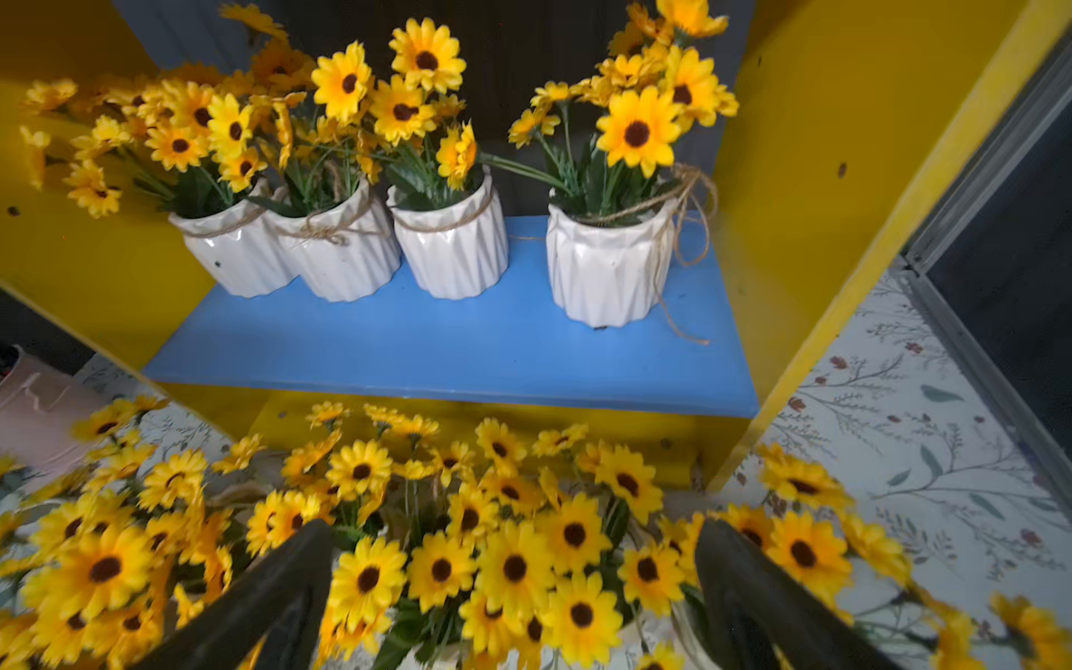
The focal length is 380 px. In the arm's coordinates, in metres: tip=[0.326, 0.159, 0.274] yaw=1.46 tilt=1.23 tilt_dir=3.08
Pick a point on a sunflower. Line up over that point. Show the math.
Sunflower: pixel (582, 617)
Where the gripper would land: (554, 629)
Gap right in the picture ~ 0.015 m
Gap up in the picture ~ 0.005 m
Picture right, in the arm's axes = (cos(yaw), sin(yaw)) = (cos(1.46), sin(1.46)) = (0.111, 0.994)
Picture up, in the arm's axes = (-sin(yaw), cos(yaw)) = (-0.994, 0.111)
Move = gap right * picture right + gap up * picture up = 0.015 * (0.111, 0.994) + 0.005 * (-0.994, 0.111) = (-0.003, 0.015) m
Goal = tip + move = (0.326, 0.159) + (-0.003, 0.015) = (0.323, 0.174) m
Length of the move = sqrt((-0.003)**2 + 0.015**2) = 0.015 m
Lined up already (within 0.02 m)? 0.015 < 0.02, so yes
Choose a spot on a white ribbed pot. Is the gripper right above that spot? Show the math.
White ribbed pot: pixel (459, 257)
Where the gripper would land: (554, 629)
Gap right in the picture ~ -0.059 m
Gap up in the picture ~ 0.215 m
Picture right, in the arm's axes = (cos(yaw), sin(yaw)) = (cos(1.46), sin(1.46)) = (0.111, 0.994)
Picture up, in the arm's axes = (-sin(yaw), cos(yaw)) = (-0.994, 0.111)
Move = gap right * picture right + gap up * picture up = -0.059 * (0.111, 0.994) + 0.215 * (-0.994, 0.111) = (-0.220, -0.035) m
Goal = tip + move = (0.326, 0.159) + (-0.220, -0.035) = (0.106, 0.124) m
Length of the move = sqrt((-0.220)**2 + (-0.035)**2) = 0.223 m
Lined up (within 0.02 m)? 0.223 >= 0.02, so no
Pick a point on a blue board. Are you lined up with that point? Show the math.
Blue board: pixel (493, 347)
Where the gripper would land: (554, 629)
Gap right in the picture ~ -0.038 m
Gap up in the picture ~ 0.165 m
Picture right, in the arm's axes = (cos(yaw), sin(yaw)) = (cos(1.46), sin(1.46)) = (0.111, 0.994)
Picture up, in the arm's axes = (-sin(yaw), cos(yaw)) = (-0.994, 0.111)
Move = gap right * picture right + gap up * picture up = -0.038 * (0.111, 0.994) + 0.165 * (-0.994, 0.111) = (-0.168, -0.019) m
Goal = tip + move = (0.326, 0.159) + (-0.168, -0.019) = (0.158, 0.140) m
Length of the move = sqrt((-0.168)**2 + (-0.019)**2) = 0.169 m
Lined up (within 0.02 m)? 0.169 >= 0.02, so no
